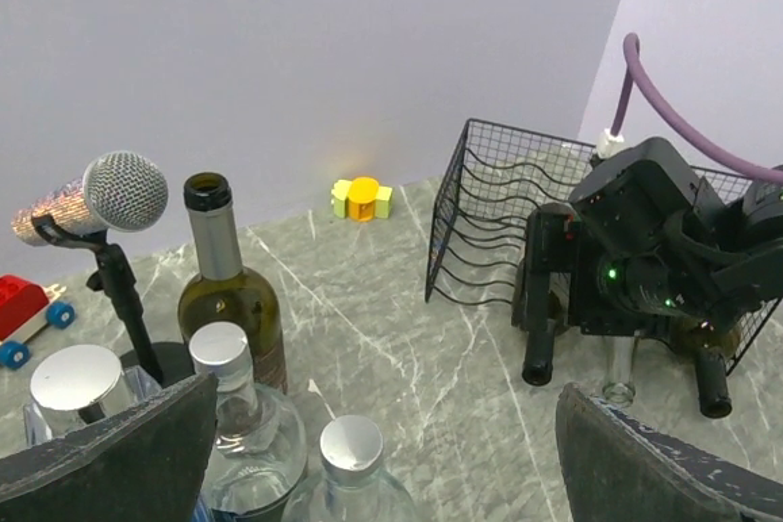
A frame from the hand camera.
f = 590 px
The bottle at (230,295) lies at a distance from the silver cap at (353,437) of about 16.5 centimetres.
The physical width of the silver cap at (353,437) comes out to 3.2 centimetres.
